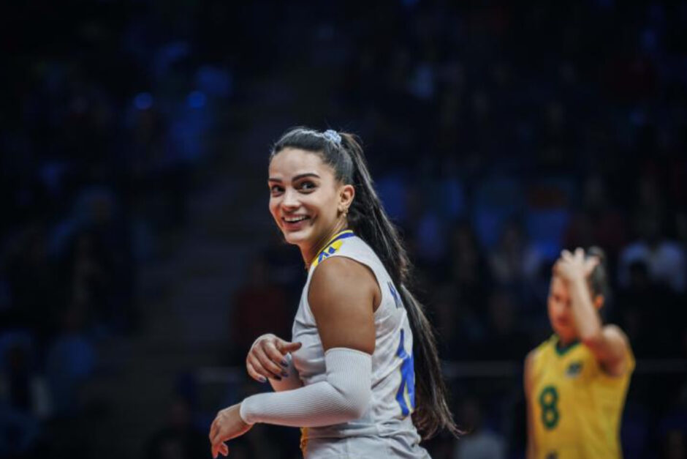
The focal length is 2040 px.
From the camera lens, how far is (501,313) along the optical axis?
1524 centimetres

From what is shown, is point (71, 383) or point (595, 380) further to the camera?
point (71, 383)

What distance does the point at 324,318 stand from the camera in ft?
17.0

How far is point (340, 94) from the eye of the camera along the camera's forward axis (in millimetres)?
22078

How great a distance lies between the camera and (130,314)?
18.1m

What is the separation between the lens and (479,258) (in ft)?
53.7

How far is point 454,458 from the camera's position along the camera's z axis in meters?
13.7

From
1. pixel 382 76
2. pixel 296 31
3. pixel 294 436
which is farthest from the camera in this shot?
pixel 296 31

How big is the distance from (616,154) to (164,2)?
8.58 meters

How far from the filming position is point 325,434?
5.34 m

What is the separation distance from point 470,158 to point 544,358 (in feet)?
31.6

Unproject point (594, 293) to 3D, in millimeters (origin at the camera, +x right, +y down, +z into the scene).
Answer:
(1125, 288, 9141)

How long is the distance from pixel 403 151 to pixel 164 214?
8.48 feet

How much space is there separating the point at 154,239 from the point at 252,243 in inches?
37.9

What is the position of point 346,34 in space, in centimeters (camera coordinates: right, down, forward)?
(4, -239, 2511)

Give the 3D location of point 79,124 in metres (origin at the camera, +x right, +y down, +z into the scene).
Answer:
(-2.65, -1.06, 20.47)

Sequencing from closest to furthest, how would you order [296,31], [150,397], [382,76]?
[150,397]
[382,76]
[296,31]

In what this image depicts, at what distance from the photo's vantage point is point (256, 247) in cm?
1994

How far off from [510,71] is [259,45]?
5.12 metres

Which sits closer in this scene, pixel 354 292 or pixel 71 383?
pixel 354 292

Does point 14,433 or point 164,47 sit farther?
point 164,47

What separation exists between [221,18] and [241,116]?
5.66ft

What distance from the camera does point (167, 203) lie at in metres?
20.4
